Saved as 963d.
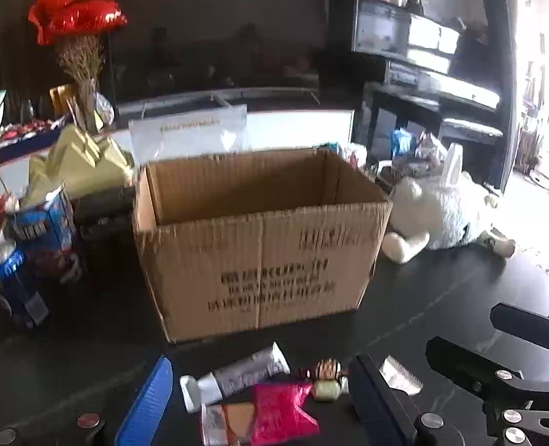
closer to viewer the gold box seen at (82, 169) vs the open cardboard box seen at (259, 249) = the open cardboard box
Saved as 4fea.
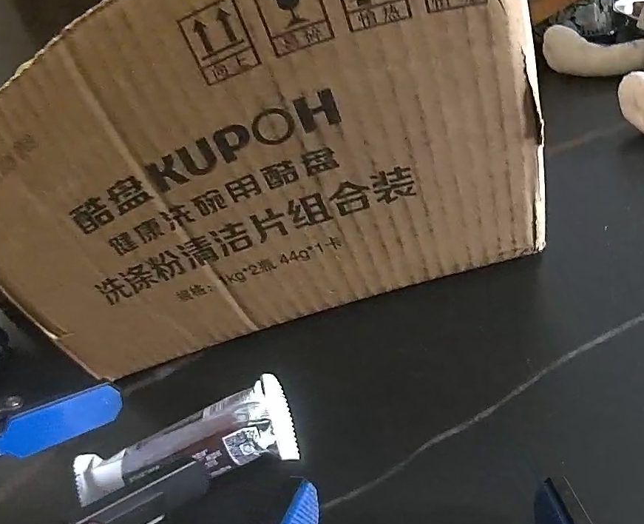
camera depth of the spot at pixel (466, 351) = 155 millimeters
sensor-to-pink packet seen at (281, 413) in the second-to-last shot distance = 215 millimeters
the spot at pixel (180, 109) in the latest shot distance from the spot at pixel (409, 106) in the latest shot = 69 millimeters
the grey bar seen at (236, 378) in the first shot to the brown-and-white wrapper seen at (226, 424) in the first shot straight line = 46 millimeters
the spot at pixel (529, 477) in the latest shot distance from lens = 113 millimeters
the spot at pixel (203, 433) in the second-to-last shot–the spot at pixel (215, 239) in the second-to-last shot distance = 166 millimeters
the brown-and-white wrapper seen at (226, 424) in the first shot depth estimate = 226 millimeters
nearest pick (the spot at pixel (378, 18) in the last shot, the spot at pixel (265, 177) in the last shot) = the spot at pixel (378, 18) in the last shot
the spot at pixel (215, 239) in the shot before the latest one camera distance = 245 millimeters
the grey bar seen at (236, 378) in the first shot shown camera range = 261 millimeters
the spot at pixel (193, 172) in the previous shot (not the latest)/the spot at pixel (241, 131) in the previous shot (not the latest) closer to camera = the spot at pixel (193, 172) in the previous shot (not the latest)
